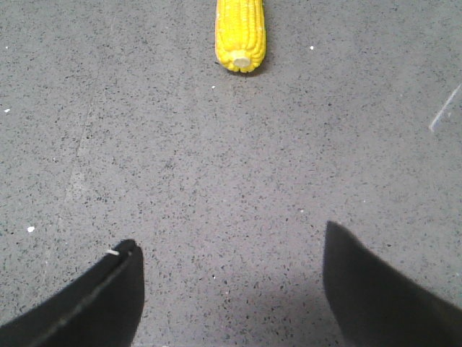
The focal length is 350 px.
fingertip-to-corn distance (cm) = 29
